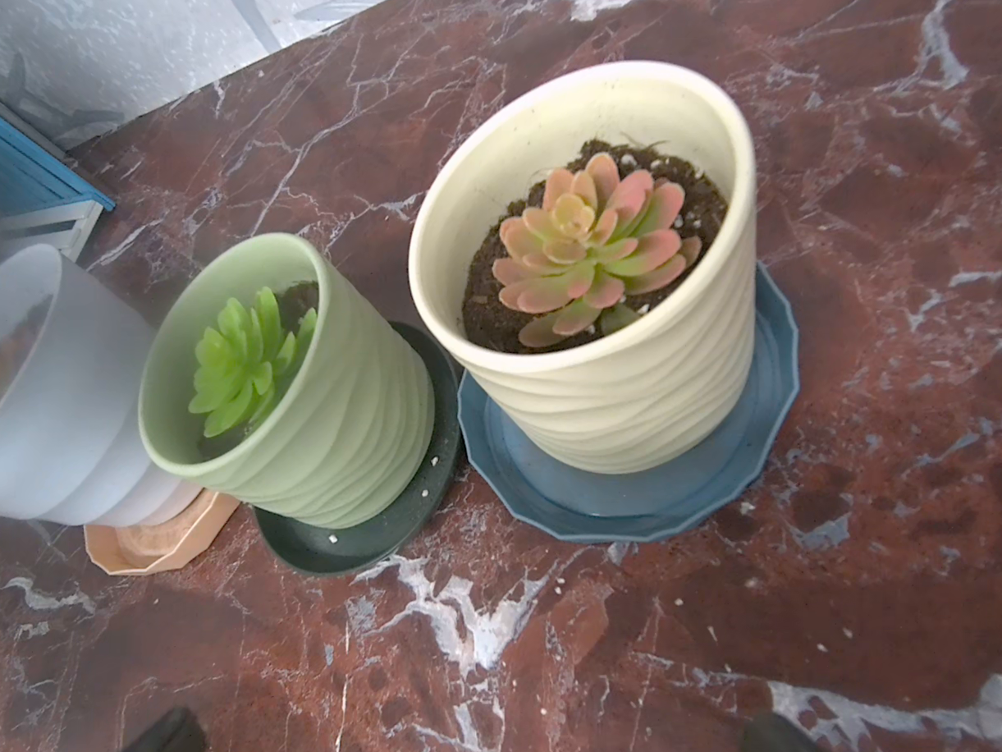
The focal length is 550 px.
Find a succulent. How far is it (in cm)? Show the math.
Pixel: (595, 250)
Opposite edges: (502, 283), (678, 214)
Apparent size = √((678 - 502)² + (283 - 214)²) = 189 px
Actual size ≈ 5.9 cm
Distance from the camera = focal length × actual size / apparent size = 550 × 5.9 / 189 = 17.2 cm
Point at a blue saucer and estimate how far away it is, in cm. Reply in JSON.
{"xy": [583, 506], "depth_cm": 22.7}
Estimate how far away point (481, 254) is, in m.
0.210
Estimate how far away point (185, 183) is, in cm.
50.7
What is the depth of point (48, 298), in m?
0.314
